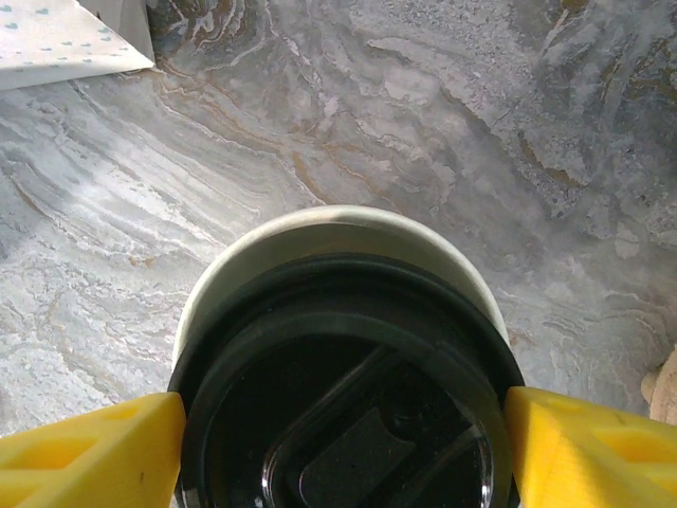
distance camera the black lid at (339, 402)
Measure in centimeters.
8.3 cm

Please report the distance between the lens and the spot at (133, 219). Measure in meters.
0.196 m

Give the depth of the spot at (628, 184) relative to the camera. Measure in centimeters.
19.0 cm

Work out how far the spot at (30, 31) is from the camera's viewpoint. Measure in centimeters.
14.2 cm

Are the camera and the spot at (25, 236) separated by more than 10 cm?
yes

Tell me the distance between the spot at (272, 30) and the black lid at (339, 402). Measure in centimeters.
17.2 cm

